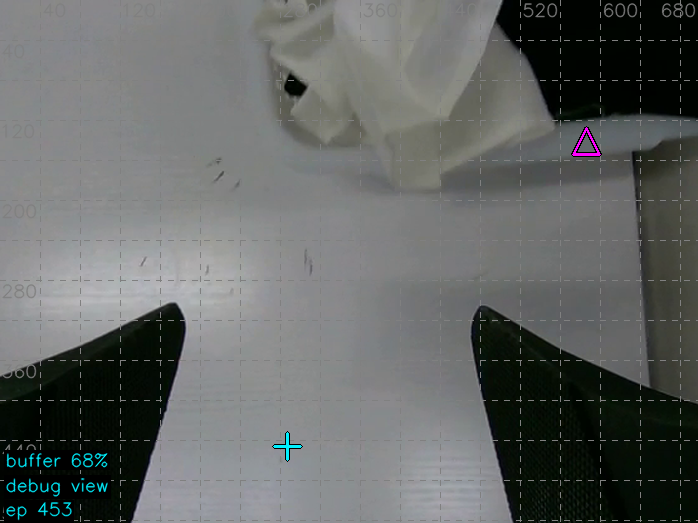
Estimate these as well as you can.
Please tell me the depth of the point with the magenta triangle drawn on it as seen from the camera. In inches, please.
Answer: 9.5
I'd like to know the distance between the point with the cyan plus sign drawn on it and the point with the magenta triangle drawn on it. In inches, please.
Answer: 10.5
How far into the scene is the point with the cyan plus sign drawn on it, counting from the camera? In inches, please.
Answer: 13.6
